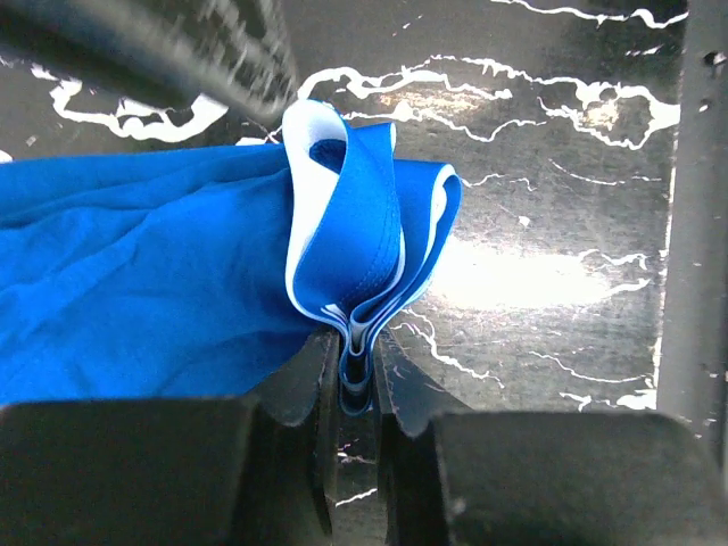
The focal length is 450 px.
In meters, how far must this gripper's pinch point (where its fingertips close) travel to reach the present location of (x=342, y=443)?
0.042

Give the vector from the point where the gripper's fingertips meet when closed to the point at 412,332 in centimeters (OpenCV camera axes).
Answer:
(1.9, 0.1, 1.1)

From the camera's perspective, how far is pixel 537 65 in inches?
6.45

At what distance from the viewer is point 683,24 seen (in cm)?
16.4

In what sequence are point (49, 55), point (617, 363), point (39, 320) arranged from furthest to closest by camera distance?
1. point (617, 363)
2. point (39, 320)
3. point (49, 55)

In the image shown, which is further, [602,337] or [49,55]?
[602,337]

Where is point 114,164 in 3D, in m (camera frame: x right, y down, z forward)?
(-0.081, -0.036, 0.142)

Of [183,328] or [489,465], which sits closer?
[489,465]

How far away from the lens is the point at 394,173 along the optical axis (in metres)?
0.128

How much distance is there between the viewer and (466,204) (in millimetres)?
162

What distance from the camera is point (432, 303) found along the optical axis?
160 millimetres

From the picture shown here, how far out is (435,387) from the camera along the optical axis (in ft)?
0.295

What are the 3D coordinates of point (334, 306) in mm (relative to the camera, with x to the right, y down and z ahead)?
(-8, 8, 123)

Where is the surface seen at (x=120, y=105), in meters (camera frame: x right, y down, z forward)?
(-0.092, -0.064, 0.165)

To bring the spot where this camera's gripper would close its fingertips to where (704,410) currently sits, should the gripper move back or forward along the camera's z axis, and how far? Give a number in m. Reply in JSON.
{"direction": "forward", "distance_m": 0.024}

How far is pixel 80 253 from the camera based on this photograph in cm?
13.0

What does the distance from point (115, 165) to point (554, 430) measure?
15.3 cm

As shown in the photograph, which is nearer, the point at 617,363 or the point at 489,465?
the point at 489,465

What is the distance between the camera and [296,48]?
16.5 centimetres

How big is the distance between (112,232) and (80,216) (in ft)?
0.034

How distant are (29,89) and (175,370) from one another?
126 millimetres

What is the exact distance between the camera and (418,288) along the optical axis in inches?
4.94

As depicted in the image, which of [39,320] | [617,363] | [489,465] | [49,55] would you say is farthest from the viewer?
[617,363]

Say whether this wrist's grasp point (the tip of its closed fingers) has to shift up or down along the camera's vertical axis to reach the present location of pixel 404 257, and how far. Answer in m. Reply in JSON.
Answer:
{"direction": "up", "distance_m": 0.025}

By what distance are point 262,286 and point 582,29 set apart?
0.151 meters

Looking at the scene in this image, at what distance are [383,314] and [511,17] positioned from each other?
0.413ft

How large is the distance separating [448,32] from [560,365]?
13.0 centimetres
